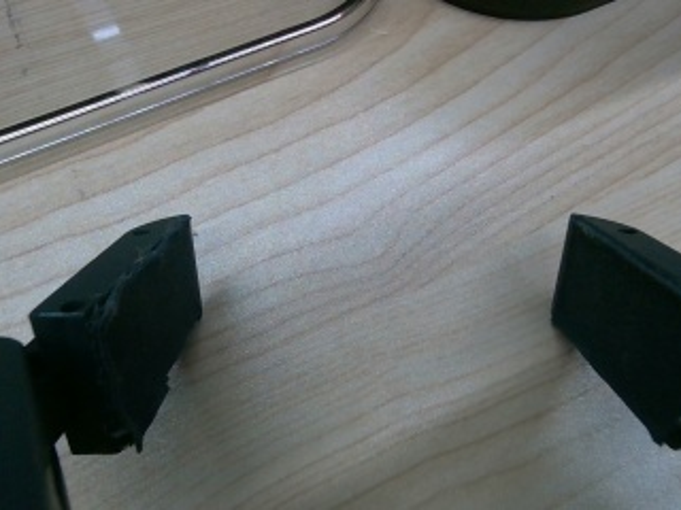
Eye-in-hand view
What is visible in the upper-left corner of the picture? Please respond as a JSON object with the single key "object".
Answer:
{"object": "a clear or shiny item with a rounded, reflective rim"}
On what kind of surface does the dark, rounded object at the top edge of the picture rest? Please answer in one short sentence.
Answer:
The dark, rounded object rests on a light surface with a wood-grain pattern.
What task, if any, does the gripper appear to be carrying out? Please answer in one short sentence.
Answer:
No specific task is evident, as the gripper is open with nothing between its fingers.
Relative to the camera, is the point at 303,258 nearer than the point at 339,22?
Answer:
Yes
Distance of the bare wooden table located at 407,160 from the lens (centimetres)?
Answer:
12.3 centimetres
